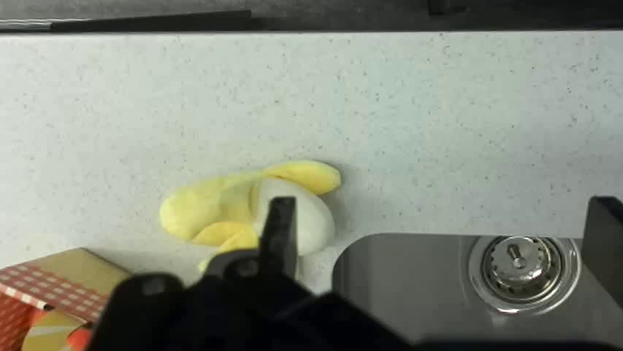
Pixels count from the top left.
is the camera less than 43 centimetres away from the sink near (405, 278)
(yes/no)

no

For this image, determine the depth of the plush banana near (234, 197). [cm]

Seen from the camera, the plush banana near (234, 197) lies at a depth of 37.2 centimetres.

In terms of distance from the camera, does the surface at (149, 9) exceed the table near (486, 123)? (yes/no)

yes

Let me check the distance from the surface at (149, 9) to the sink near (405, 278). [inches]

Between the surface at (149, 9) and the sink near (405, 278), the distance is 37.4 inches.

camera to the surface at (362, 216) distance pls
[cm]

Relative to the camera, the surface at (362, 216) sits at a depth of 41.4 centimetres.

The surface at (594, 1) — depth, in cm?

From where the picture was taken, the surface at (594, 1) is about 106.1 centimetres away.

